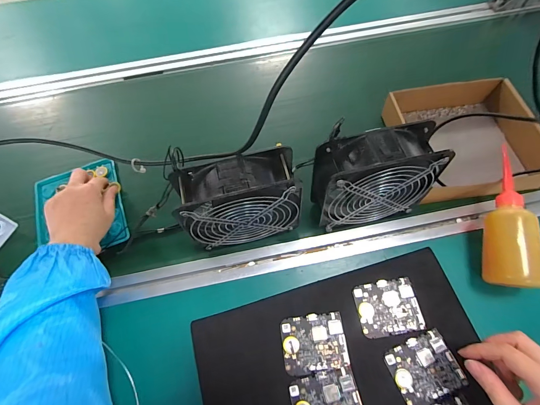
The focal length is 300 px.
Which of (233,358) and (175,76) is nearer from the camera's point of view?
(233,358)

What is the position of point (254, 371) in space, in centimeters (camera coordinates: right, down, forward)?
(-1.9, 21.0, 37.7)

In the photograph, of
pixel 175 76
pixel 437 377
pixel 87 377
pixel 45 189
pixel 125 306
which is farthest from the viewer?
pixel 175 76

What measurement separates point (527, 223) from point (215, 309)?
16.56 inches

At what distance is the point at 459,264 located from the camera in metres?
0.42

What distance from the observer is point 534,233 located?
1.242ft

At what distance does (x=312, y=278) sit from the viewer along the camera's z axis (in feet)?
1.39

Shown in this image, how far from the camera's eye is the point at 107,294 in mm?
441

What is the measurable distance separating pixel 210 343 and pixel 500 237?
403mm

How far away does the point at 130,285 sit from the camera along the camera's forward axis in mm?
454

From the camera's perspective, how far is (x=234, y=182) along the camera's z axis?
333 mm

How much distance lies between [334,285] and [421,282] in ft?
0.38

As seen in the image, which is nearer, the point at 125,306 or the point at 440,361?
the point at 440,361

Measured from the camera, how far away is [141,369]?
39.0 centimetres

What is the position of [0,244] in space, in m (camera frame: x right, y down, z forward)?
(-0.417, 0.065, 0.469)

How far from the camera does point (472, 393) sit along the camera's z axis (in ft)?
1.15

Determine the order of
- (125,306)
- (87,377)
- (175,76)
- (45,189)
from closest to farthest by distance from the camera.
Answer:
1. (87,377)
2. (125,306)
3. (45,189)
4. (175,76)

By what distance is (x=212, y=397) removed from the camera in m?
0.37

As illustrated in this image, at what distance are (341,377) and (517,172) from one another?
0.44 meters

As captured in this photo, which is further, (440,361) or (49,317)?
(440,361)

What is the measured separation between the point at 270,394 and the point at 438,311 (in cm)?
23.8

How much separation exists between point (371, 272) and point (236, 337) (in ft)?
0.67

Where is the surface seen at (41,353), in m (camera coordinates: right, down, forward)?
(-0.223, 0.148, 0.296)
